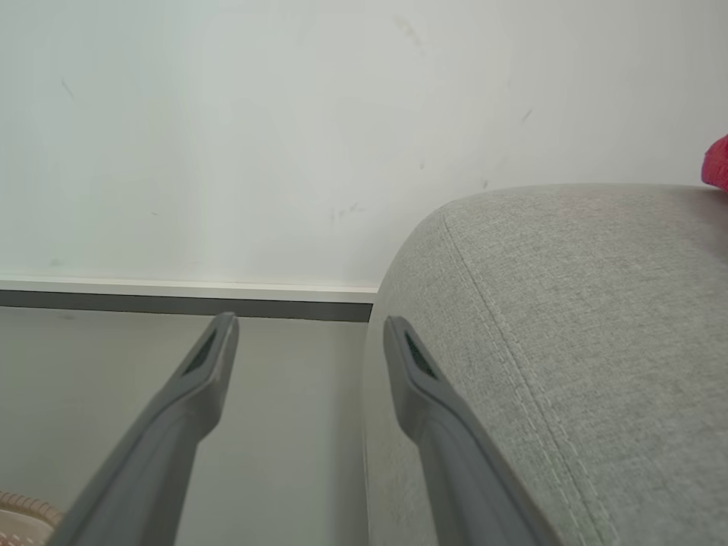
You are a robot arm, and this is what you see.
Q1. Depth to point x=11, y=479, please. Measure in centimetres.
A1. 36.6 centimetres

